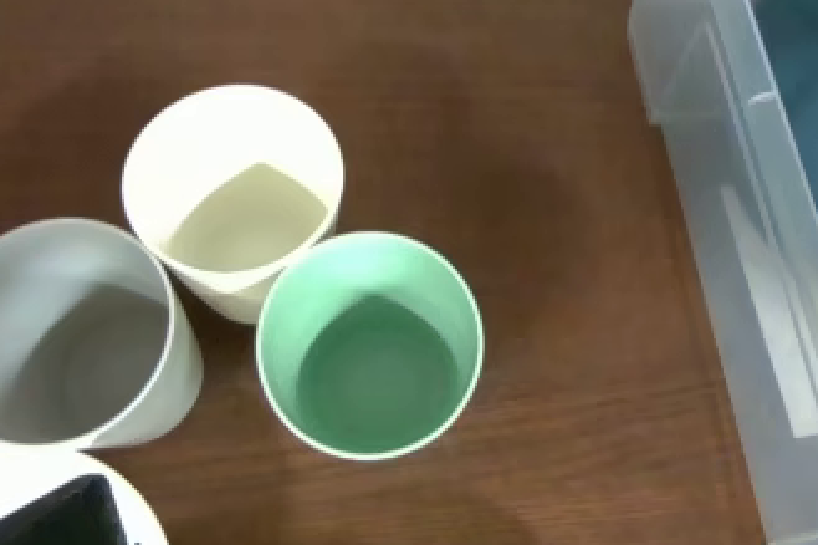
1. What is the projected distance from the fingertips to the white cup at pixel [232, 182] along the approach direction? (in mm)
about 248 millimetres
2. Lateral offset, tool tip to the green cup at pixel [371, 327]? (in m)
left: 0.063 metres
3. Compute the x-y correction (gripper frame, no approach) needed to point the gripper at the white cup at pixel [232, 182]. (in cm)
left: 12.2 centimetres, down: 6.1 centimetres
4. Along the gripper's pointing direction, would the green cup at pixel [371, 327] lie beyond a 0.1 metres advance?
yes
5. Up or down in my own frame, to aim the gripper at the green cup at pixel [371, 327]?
down
